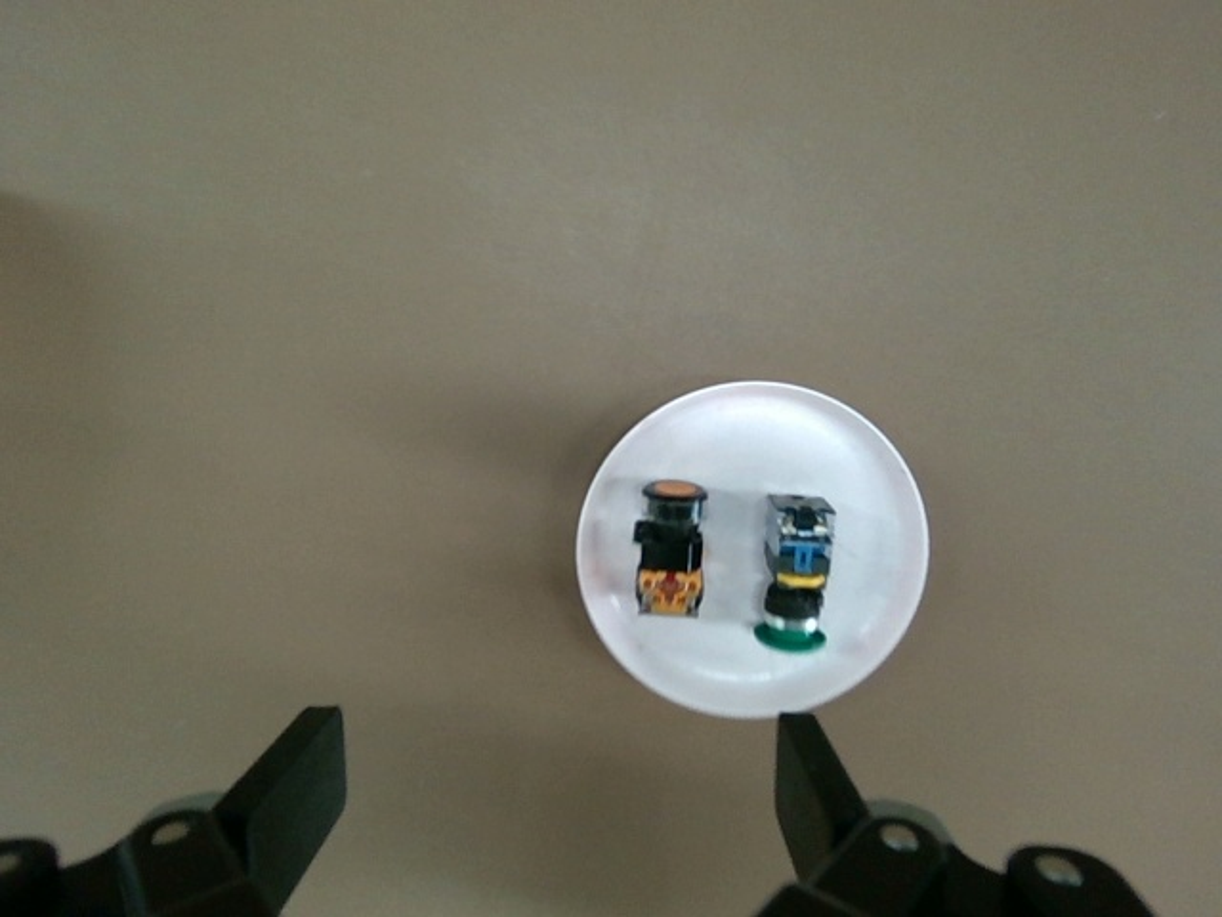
Operator: How wide is the white plate from the gripper's point of view, in centimeters? Just the number.
Robot: 18.4
